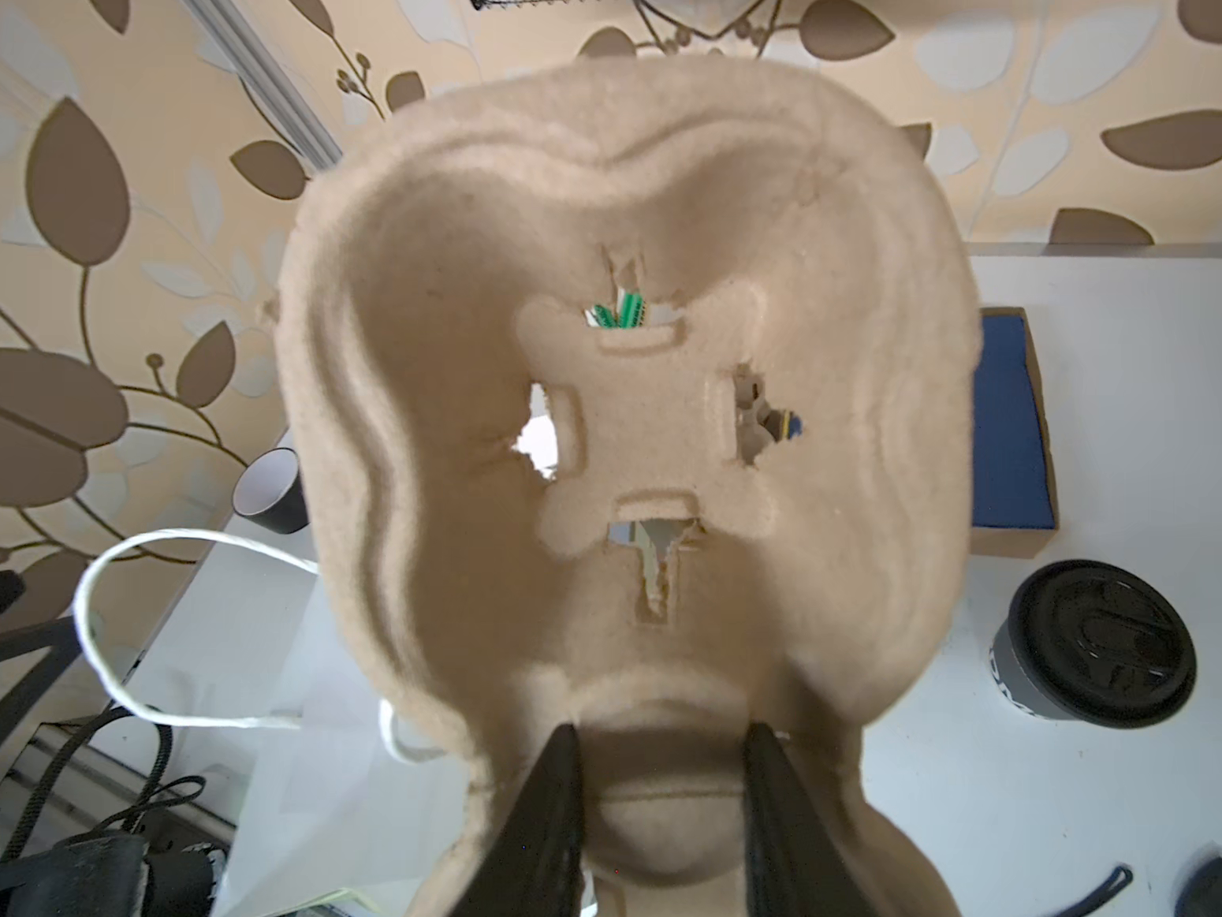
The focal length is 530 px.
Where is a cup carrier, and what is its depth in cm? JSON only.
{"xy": [626, 237], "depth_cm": 8.5}
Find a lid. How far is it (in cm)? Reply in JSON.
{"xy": [1101, 639], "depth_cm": 30.2}
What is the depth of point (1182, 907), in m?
0.319
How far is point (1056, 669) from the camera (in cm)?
30.3
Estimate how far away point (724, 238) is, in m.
0.090
